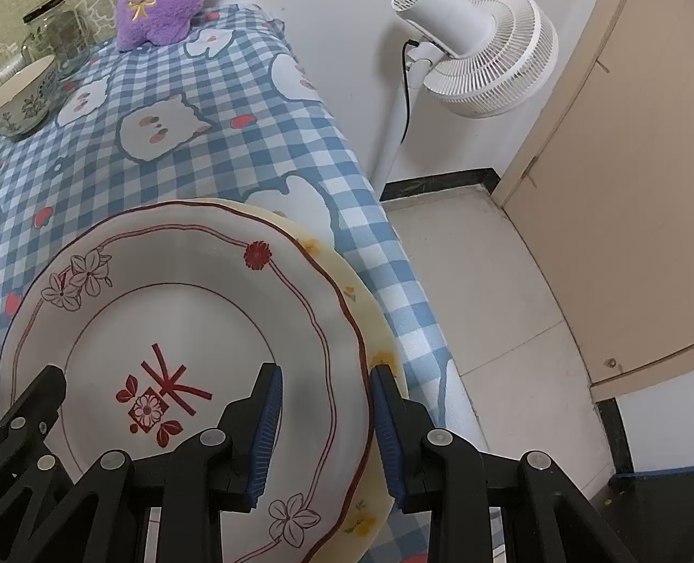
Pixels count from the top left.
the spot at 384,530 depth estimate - 135mm
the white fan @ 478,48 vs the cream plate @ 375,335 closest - The cream plate
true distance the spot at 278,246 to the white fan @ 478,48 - 525mm
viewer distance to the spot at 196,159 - 225mm
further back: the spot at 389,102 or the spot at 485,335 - The spot at 485,335
